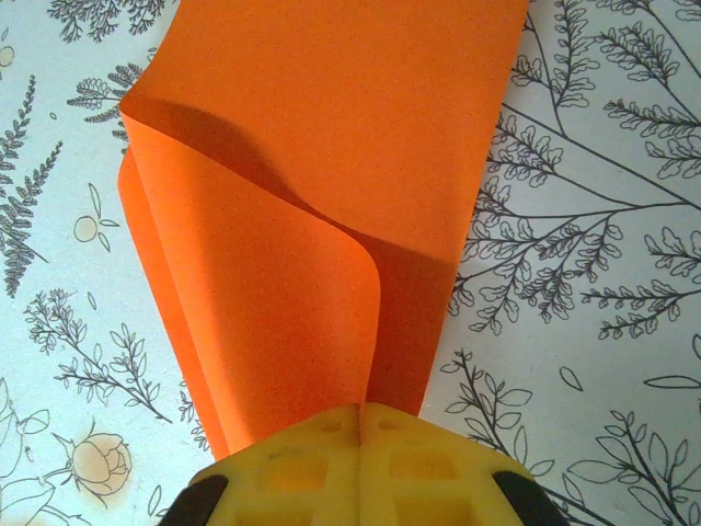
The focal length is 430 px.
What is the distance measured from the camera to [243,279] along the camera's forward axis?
0.101m

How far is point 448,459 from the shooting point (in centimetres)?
6.9

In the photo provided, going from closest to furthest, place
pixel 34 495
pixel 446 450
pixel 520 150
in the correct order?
1. pixel 446 450
2. pixel 520 150
3. pixel 34 495

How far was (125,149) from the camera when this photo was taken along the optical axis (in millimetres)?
124

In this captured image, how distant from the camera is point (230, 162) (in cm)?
10.9

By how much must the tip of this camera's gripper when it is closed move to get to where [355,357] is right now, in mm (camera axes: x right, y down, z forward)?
(-1, -15, 1)

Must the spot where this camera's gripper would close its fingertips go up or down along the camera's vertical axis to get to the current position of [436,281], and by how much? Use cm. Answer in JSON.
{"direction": "up", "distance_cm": 3.2}

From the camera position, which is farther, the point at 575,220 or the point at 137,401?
the point at 137,401

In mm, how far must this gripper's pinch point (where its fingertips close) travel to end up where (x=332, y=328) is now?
22

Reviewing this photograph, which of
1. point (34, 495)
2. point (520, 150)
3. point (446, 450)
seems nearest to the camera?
point (446, 450)

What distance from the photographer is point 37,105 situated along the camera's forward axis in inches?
5.36

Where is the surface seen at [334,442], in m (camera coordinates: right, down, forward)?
(-0.003, 0.031, 0.073)

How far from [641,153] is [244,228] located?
89 millimetres

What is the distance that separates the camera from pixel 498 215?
0.309 ft

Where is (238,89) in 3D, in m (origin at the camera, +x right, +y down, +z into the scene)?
(-0.030, -0.045, 0.112)

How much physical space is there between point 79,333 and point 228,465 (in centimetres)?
8.0

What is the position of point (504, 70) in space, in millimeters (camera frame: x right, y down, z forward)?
(34, -43, 95)

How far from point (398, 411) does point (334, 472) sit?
24mm

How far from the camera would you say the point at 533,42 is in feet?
0.318

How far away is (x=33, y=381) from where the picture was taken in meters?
0.122

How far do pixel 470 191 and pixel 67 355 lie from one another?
118 mm

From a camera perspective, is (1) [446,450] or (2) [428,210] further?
(2) [428,210]

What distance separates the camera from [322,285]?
98 mm

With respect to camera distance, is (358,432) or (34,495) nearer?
(358,432)

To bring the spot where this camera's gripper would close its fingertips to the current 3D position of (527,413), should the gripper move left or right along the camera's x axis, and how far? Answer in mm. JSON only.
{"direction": "right", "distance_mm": 35}

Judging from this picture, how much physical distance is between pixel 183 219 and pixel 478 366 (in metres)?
0.077

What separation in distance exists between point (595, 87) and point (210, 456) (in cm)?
12.4
